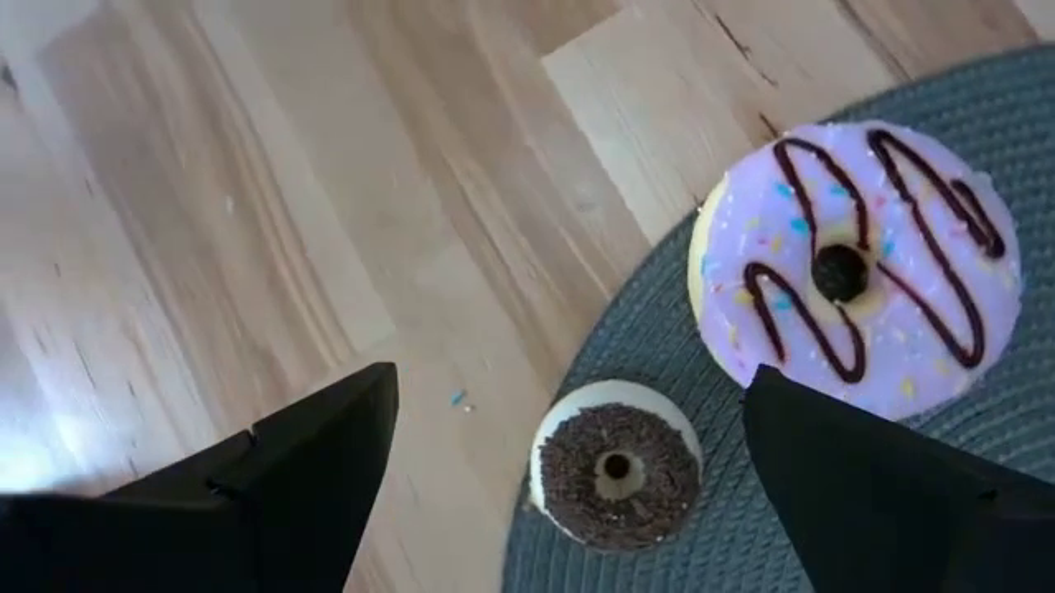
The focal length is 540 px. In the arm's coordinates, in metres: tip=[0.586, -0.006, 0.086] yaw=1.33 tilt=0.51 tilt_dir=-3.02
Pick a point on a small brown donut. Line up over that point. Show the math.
Small brown donut: at (618, 471)
Spot straight below the gripper: (598, 386)
Error right in the picture ≈ 0.006 m
Error up in the picture ≈ -0.024 m
Picture right, in the arm's axes = (cos(yaw), sin(yaw)) = (cos(1.33), sin(1.33)) = (0.238, 0.971)
Picture up, in the arm's axes = (-sin(yaw), cos(yaw)) = (-0.971, 0.238)
Move = error right × picture right + error up × picture up = 0.006 × (0.238, 0.971) + (-0.024) × (-0.971, 0.238) = (0.025, 0.000) m
New position = tip + move = (0.586, -0.006) + (0.025, 0.000) = (0.611, -0.006) m
Length of the move = √(0.025² + 0.000²) = 0.025 m
Lined up already (within 0.02 m)? 0.025 ≥ 0.02, so no
